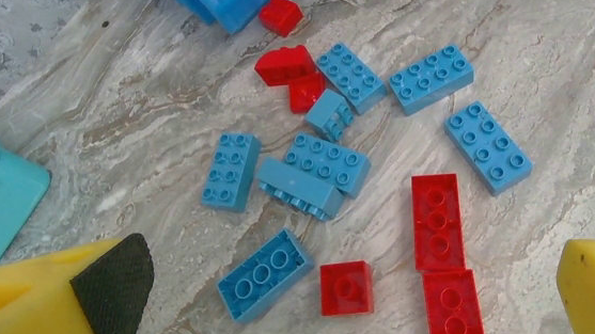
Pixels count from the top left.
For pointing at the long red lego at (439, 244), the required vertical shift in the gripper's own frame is down.
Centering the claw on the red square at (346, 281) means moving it 0.0 in to the left and 6.1 in down.
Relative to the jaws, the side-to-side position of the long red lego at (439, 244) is 2.4 in to the right.
